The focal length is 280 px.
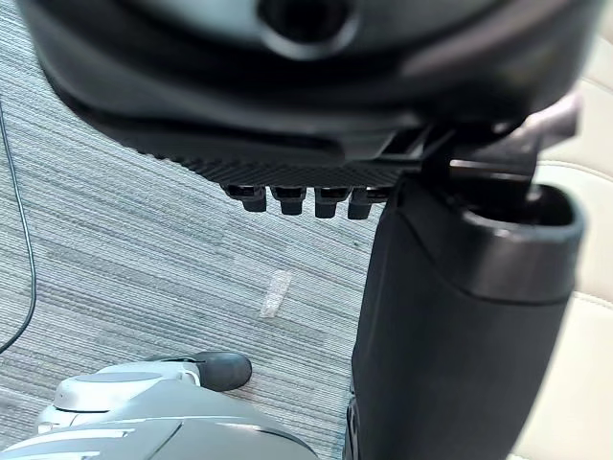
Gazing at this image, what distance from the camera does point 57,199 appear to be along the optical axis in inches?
20.96

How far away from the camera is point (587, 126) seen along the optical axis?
1.387ft

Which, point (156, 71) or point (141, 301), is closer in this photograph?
point (156, 71)

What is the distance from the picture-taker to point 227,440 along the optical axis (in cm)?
13.1

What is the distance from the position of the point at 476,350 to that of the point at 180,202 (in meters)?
0.642

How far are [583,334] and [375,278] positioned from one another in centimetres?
38.5

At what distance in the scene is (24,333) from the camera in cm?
47.1

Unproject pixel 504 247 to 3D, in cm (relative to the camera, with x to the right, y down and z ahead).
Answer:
(2.7, 0.0, 4.1)

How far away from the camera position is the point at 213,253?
591 mm

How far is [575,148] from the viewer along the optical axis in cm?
40.3

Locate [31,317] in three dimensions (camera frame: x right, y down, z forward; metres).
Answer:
(-0.490, 0.123, 0.480)

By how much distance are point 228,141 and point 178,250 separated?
0.584 meters

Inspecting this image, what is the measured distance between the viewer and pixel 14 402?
0.445 metres

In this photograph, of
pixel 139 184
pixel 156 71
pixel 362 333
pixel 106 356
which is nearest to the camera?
pixel 156 71

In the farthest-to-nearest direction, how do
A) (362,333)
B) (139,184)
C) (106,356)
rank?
1. (139,184)
2. (106,356)
3. (362,333)

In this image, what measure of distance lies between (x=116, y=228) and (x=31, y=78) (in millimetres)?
367

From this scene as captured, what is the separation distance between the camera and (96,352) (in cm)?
49.5

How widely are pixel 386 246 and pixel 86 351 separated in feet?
2.047

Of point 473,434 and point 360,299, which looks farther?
point 360,299

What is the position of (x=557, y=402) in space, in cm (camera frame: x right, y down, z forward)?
(24.7, 16.1, 29.0)

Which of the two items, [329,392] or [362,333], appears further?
[329,392]

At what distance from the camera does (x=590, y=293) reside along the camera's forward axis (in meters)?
0.330

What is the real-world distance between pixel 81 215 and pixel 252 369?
17.20 inches
